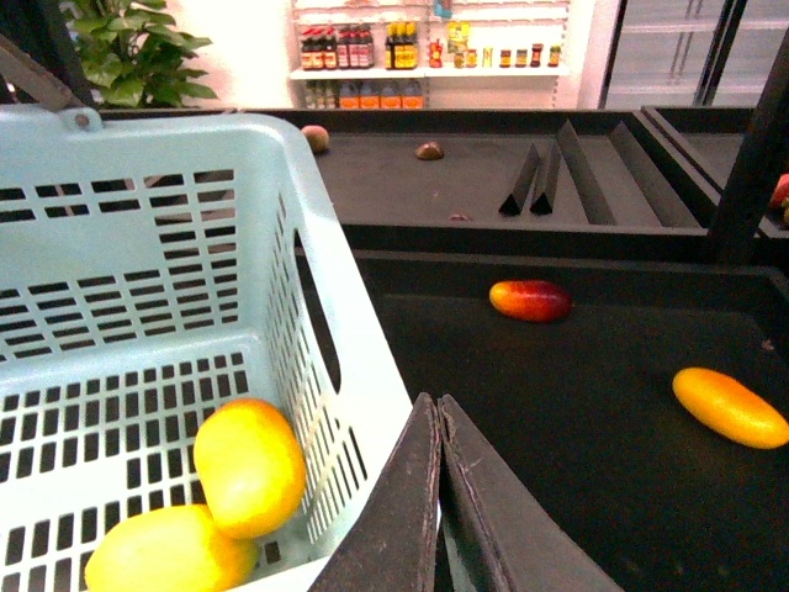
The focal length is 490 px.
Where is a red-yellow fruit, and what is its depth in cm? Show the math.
Pixel: (530, 300)
Edges: (490, 300), (571, 300)
Size in the image = 571 - 490 = 81 px
True size ≈ 12.2 cm
Distance = focal length × true size / size in the image = 490 × 12.2 / 81 = 73.8 cm
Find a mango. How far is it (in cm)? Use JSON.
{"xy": [249, 464], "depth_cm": 29.4}
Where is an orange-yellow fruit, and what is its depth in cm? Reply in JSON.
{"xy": [730, 408], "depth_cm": 55.4}
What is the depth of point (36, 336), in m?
0.375
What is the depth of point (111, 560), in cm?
27.3
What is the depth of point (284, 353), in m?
0.355
